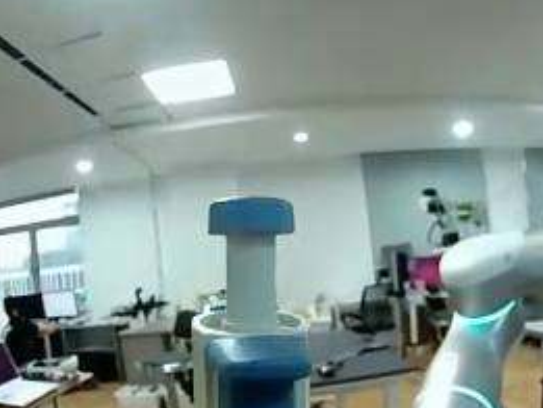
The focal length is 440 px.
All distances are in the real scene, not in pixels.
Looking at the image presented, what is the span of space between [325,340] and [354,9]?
6.475 feet

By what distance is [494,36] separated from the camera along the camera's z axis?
2669 millimetres

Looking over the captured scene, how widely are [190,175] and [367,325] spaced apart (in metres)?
2.758

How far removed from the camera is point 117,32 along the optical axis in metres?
2.315

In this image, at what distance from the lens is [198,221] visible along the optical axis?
17.486 ft

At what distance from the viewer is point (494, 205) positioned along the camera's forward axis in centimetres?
549.0

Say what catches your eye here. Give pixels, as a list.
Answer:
- pipette (250, 352)

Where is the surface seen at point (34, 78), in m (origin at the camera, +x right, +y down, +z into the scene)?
(-1.551, -0.895, 2.573)

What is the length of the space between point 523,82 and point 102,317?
529.3 centimetres

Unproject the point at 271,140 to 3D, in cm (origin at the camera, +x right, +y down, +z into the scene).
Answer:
(0.4, -68.1, 470.7)

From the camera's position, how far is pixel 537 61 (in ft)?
9.847

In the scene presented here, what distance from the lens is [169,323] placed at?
4.061 meters

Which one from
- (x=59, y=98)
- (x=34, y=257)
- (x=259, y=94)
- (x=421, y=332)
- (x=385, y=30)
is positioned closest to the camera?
(x=385, y=30)

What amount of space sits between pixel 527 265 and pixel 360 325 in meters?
4.355

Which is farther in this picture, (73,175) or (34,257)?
(34,257)

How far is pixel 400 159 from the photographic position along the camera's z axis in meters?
5.588

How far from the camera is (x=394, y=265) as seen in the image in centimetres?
513.2

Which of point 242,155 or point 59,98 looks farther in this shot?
point 242,155
